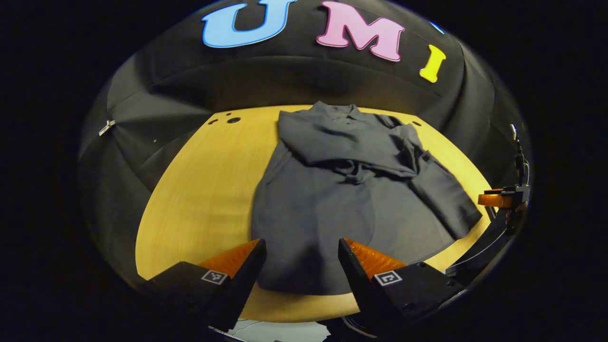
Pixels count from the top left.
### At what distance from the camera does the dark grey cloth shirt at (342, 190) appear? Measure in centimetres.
25.8 cm.

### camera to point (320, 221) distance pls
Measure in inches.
8.6 in.

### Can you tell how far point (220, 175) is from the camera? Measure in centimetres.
28.9 cm.

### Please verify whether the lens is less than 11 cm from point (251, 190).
No.

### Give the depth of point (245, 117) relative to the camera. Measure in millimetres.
508 mm.

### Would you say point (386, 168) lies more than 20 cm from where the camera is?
Yes.

